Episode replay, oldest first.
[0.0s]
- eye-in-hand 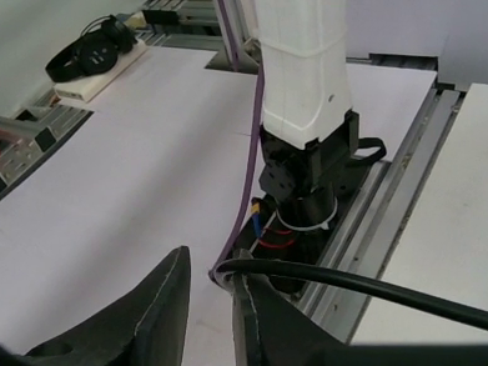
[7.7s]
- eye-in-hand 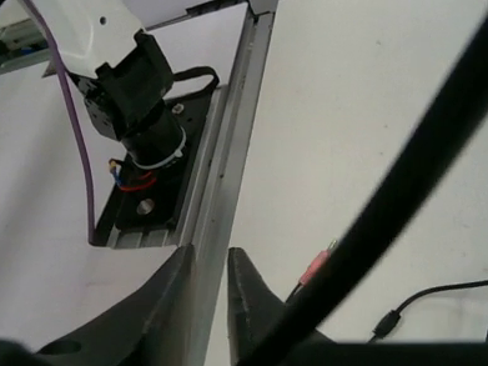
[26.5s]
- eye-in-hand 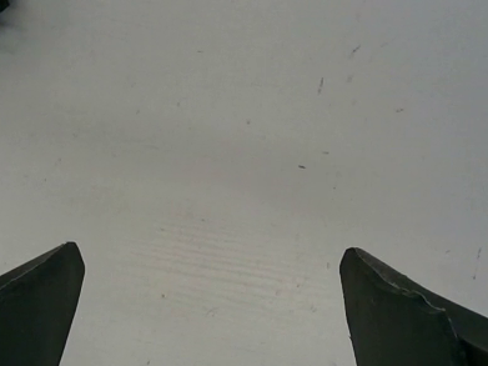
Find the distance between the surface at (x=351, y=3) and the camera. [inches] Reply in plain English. I'd estimate 16 in.
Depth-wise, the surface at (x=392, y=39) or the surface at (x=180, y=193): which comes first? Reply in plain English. The surface at (x=180, y=193), I think.
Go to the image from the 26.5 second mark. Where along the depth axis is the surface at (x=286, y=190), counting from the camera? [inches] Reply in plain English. 14 in or so.
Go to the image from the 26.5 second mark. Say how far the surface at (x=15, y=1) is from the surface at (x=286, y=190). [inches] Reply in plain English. It comes to 10 in.
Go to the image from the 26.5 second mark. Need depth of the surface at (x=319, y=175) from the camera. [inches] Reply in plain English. 14 in or so.
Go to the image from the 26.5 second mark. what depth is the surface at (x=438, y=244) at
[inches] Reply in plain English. It's roughly 14 in from the lens.
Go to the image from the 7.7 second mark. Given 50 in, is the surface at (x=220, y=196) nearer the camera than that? Yes.
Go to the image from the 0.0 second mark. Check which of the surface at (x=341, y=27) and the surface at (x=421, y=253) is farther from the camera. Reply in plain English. The surface at (x=421, y=253) sits farther back.
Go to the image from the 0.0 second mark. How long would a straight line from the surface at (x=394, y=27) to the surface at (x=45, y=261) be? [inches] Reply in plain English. Best guess: 22 in.
